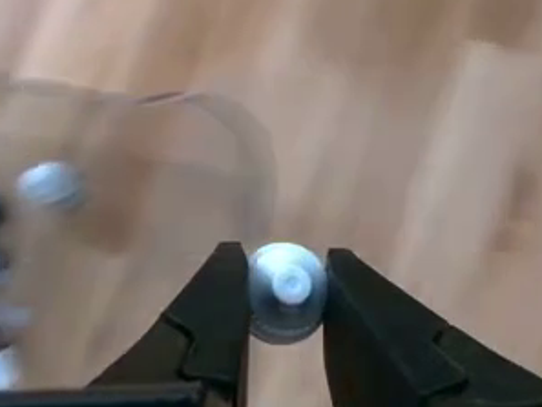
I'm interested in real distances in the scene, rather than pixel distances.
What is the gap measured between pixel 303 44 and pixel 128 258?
147mm

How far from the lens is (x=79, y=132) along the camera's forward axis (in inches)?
12.26

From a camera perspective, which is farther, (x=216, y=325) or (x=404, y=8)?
(x=404, y=8)

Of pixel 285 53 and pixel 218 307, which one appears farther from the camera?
pixel 285 53

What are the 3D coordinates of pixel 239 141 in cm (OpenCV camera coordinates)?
(-1.7, -3.3, 31.2)

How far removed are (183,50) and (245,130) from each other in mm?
56

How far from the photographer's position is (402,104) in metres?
0.316

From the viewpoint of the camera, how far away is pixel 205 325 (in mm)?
74

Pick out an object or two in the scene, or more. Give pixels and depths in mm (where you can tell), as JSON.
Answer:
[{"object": "small white-capped bottle", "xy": [287, 291], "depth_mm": 101}, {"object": "clear tray", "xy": [205, 134]}]

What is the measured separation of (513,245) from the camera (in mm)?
310

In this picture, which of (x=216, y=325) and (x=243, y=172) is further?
(x=243, y=172)

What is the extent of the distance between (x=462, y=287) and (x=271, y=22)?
0.172 metres

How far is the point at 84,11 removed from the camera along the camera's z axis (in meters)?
0.318

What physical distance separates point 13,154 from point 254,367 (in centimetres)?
16.9

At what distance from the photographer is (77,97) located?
313 millimetres

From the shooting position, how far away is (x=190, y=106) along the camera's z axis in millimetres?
314

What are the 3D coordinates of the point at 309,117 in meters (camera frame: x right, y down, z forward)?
(0.020, -0.046, 0.314)

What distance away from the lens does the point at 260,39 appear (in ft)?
1.042
